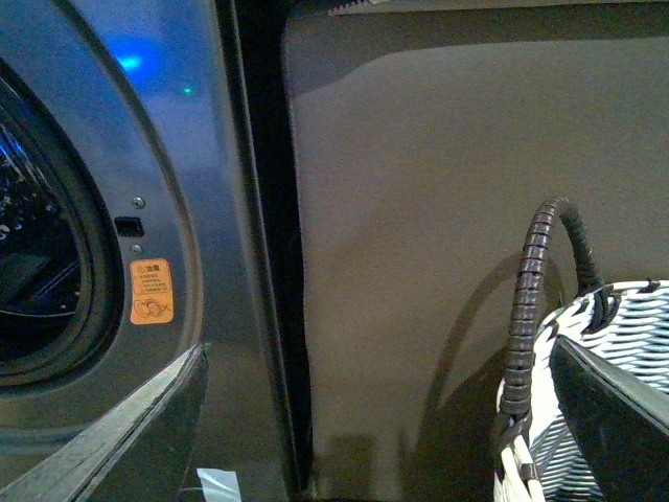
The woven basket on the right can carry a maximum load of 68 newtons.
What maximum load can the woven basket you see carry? The woven basket can carry a maximum load of 68 newtons.
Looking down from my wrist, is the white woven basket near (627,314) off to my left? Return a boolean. false
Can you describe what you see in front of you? I see the grey front of an appliance with a round, dark opening or window and an orange sticker on the left, a plain grey panel beside it, and a white woven basket with a dark wrapped handle on the right, with my gripper's fingers at the edges.
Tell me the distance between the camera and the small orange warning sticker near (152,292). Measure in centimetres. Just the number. 32.4
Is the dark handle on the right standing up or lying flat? The dark handle is standing up in an arch.
